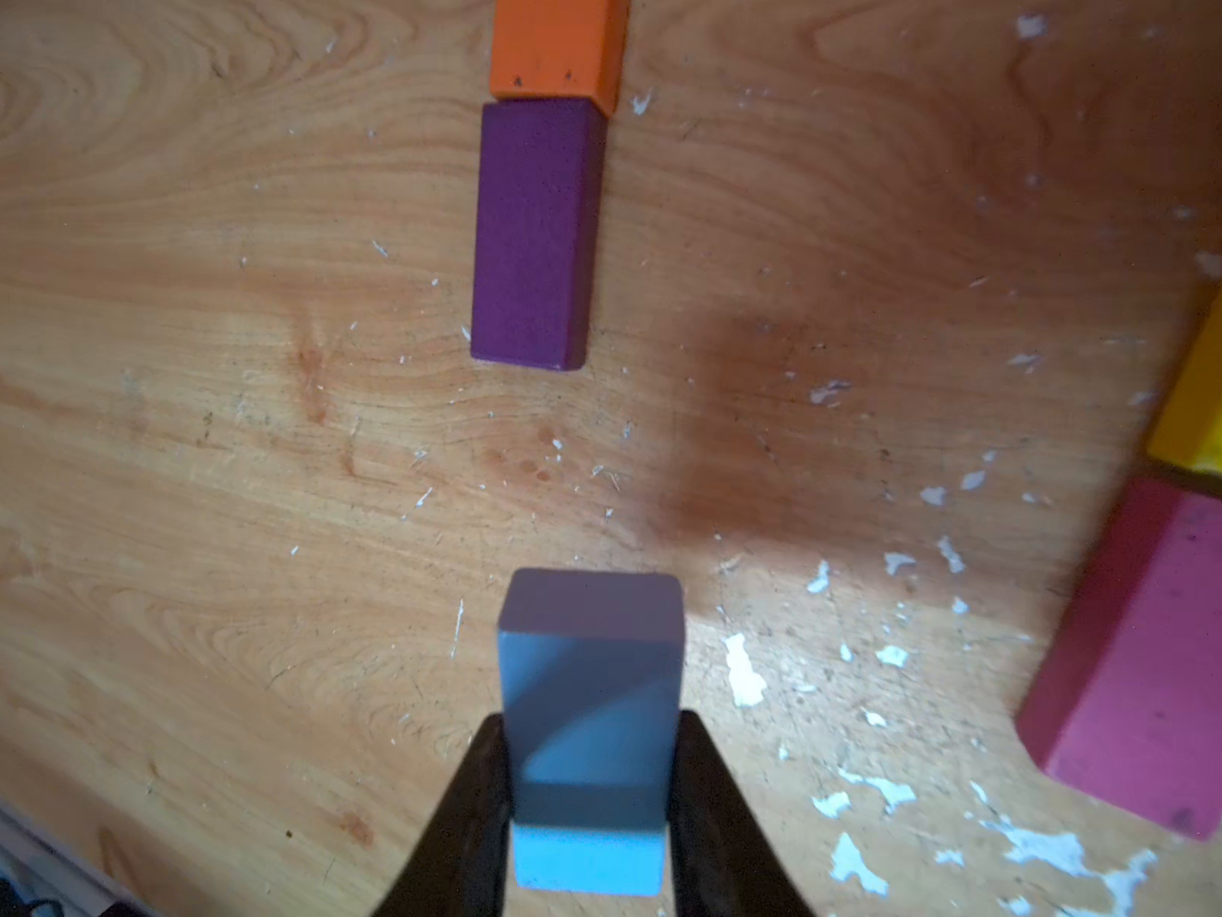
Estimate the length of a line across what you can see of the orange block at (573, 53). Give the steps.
Real size ≈ 3.2 cm
Opposite edges: (492, 45), (622, 58)
Size in pixels = sqrt((622 - 492)^2 + (58 - 45)^2) = 131 px
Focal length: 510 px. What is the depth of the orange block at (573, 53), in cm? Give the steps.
Distance = focal length * real size / size in pixels = 510 * 3.2 / 131 = 12.5 cm
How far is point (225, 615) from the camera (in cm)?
21.8
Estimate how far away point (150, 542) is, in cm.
23.0
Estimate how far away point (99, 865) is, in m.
0.290
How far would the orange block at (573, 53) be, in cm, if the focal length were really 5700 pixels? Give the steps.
Distance = focal length * real size / size in pixels = 5700 * 3.2 / 131 = 139.2 cm
